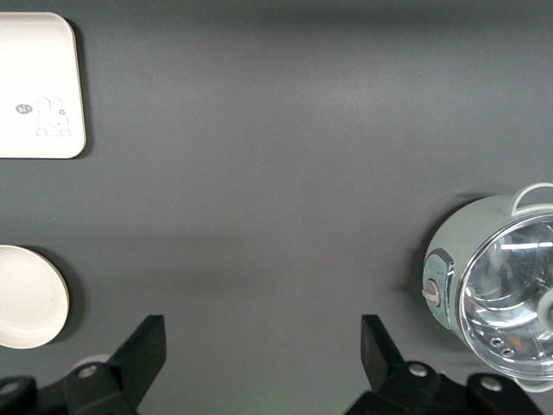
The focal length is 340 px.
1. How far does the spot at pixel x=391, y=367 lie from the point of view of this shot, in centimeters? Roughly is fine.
11
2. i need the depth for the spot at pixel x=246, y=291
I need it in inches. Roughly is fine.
24
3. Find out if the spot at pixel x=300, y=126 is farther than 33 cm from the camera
yep
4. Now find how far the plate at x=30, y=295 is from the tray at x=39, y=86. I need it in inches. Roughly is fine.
15
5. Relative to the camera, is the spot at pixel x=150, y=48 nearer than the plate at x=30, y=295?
yep
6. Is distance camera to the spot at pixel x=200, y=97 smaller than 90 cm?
yep
